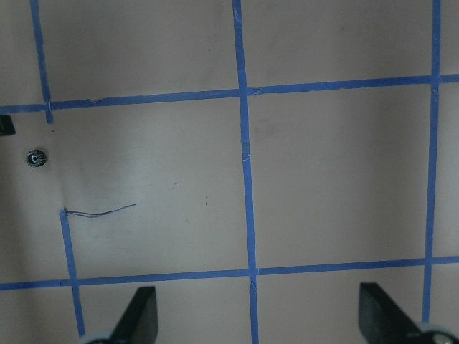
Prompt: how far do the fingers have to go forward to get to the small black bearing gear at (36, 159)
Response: Around 10.7 inches

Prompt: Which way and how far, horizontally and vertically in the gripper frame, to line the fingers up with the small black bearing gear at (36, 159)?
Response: 10.4 inches left and 2.0 inches up

